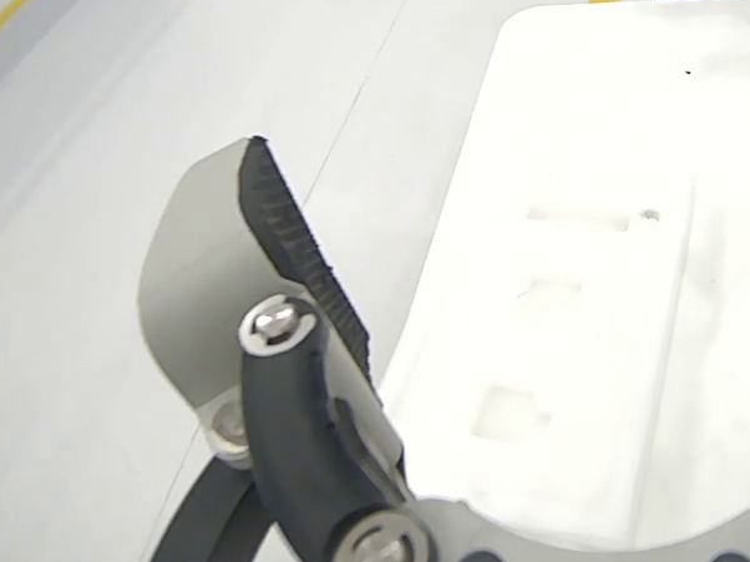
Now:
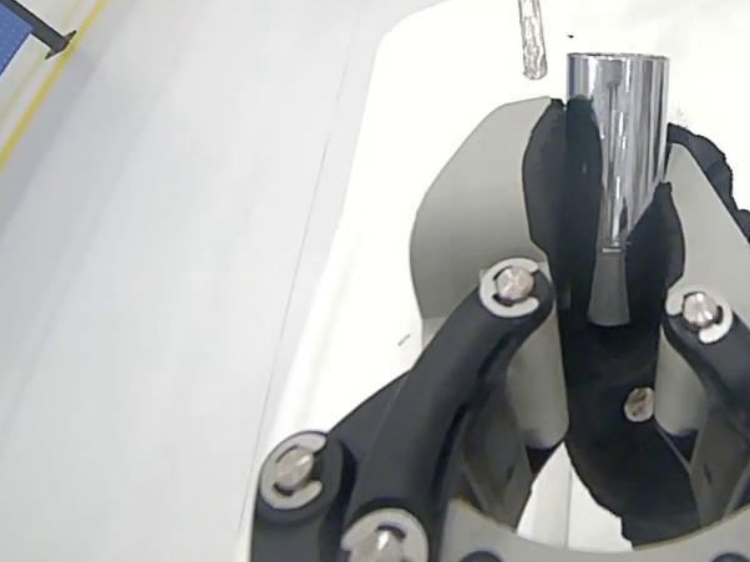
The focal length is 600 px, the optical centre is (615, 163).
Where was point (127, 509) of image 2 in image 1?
[81, 380]
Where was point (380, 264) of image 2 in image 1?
[496, 225]
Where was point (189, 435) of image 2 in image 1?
hidden
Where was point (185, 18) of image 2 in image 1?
out of view
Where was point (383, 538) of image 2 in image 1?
on the gripper
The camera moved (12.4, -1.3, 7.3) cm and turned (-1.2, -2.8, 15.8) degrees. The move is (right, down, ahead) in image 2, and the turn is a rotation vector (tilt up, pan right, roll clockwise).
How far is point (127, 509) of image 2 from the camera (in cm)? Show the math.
Same point in image 1: (81, 380)
Lens distortion: too large to triangulate
Depth ≈ 118.1 cm
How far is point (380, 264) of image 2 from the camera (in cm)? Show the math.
Same point in image 1: (496, 225)
Lens distortion: small
Without the rotation = (496, 225) rotated by (1.2, 2.8, -15.8) degrees = (545, 238)
Parallax in x = 545 - 380 = 165 px
Pixels from centre = 545 - 615 = -70 px
Depth = (focal length · move right - pixels from centre · move ahead) / parallax = (600 · 12.4 - (-70) · 7.3) / 165 = (7440 - (-511)) / 165 = 7951 / 165 = 48.2 cm
